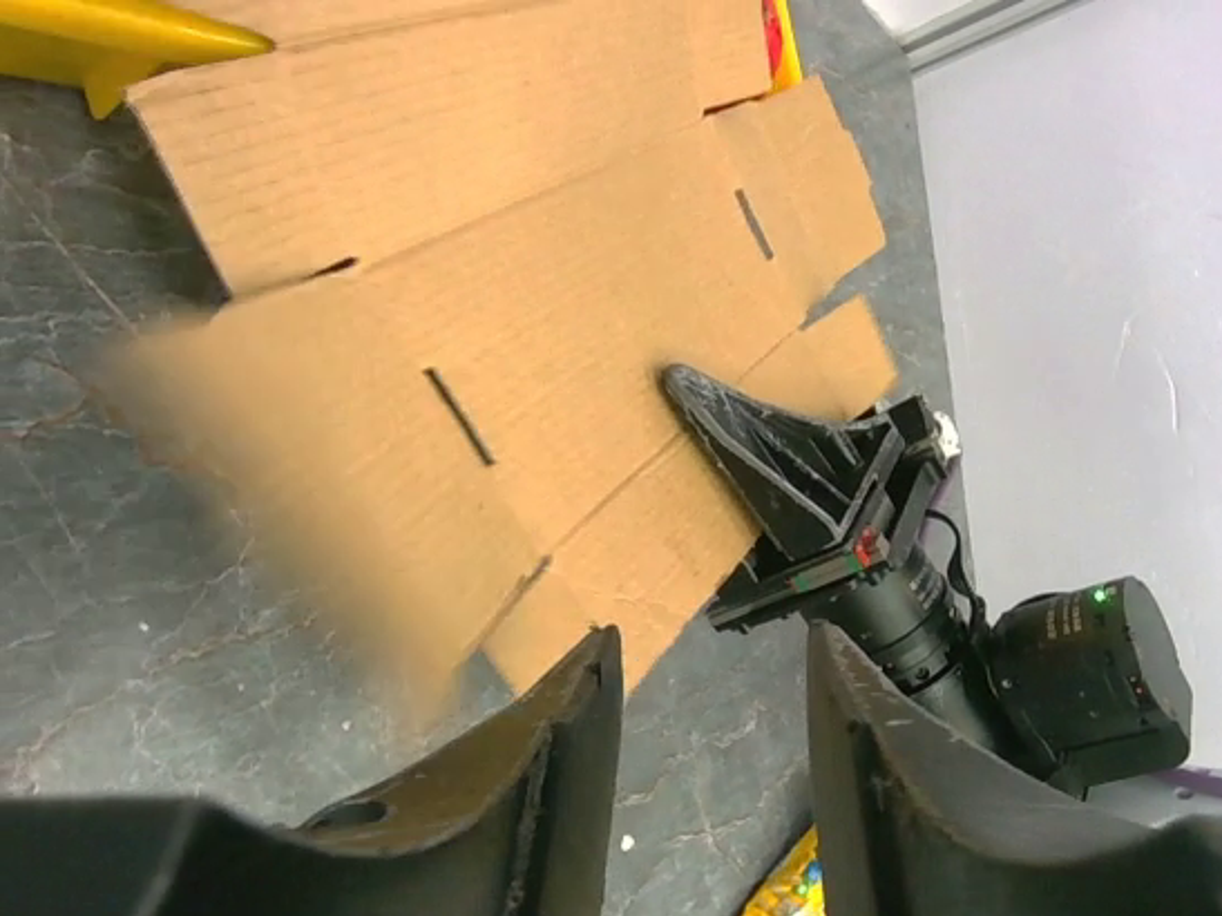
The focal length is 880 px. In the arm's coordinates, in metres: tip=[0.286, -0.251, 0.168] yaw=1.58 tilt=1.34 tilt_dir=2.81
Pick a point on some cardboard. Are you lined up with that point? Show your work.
Cardboard: pixel (434, 418)
Spot straight below the gripper: (241, 708)
Error right in the picture ≈ 0.004 m
Error up in the picture ≈ 0.068 m
Picture right, in the arm's axes = (cos(yaw), sin(yaw)) = (cos(1.58), sin(1.58)) = (-0.009, 1.000)
Picture up, in the arm's axes = (-sin(yaw), cos(yaw)) = (-1.000, -0.009)
Move = error right × picture right + error up × picture up = 0.004 × (-0.009, 1.000) + 0.068 × (-1.000, -0.009) = (-0.068, 0.003) m
Goal = tip + move = (0.286, -0.251) + (-0.068, 0.003) = (0.218, -0.248) m
Distance to move = √((-0.068)² + 0.003²) = 0.068 m
Lined up (within 0.02 m)? 0.068 ≥ 0.02, so no
